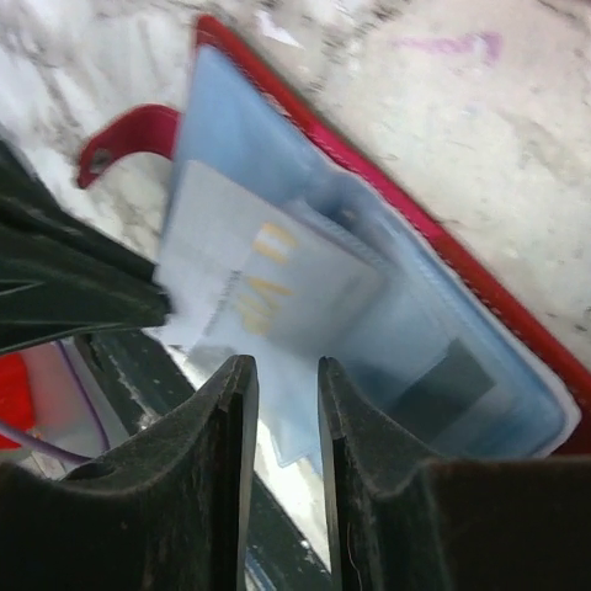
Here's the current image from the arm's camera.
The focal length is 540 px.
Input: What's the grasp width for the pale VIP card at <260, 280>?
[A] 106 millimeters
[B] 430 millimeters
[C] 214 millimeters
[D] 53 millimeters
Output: D
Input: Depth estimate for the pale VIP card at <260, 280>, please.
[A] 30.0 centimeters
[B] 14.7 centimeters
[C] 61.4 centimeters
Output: B
